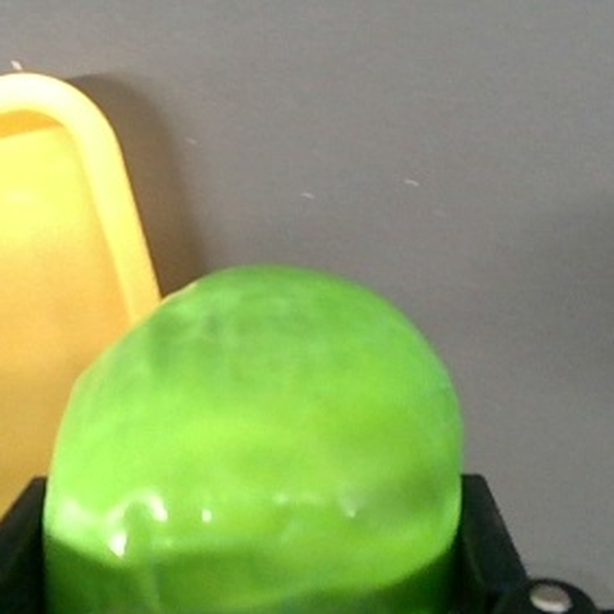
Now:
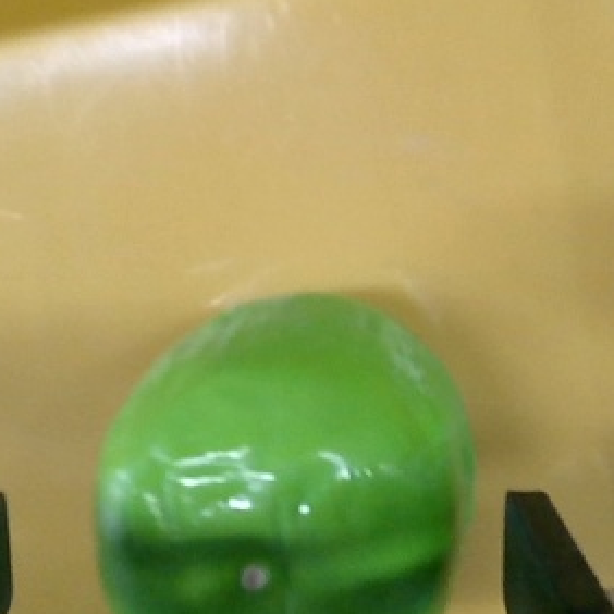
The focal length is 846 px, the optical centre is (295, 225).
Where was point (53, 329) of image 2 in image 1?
out of view
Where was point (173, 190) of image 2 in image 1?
out of view
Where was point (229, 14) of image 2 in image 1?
out of view
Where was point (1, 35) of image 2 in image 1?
out of view
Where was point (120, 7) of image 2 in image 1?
out of view
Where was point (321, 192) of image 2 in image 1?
out of view
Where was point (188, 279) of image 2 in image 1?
out of view
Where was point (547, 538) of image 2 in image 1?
on the gripper
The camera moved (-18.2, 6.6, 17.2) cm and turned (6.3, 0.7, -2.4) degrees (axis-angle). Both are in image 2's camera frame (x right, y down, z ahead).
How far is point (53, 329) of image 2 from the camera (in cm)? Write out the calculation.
Same point in image 1: out of view, so can't triangulate
Depth ~ 21.2 cm
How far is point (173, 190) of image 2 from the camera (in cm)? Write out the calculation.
Same point in image 1: out of view, so can't triangulate
Depth ~ 20.4 cm
